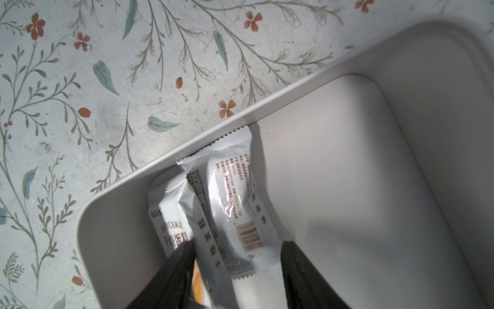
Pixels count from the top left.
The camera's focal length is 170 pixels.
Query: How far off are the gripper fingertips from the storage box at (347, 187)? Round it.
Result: 8 cm
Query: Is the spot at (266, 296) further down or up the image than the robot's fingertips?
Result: Down
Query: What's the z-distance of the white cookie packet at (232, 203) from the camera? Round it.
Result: 10 cm
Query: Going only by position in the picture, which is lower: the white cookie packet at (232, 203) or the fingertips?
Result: The fingertips
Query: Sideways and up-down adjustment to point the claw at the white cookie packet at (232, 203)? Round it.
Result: Left by 0 cm and up by 2 cm
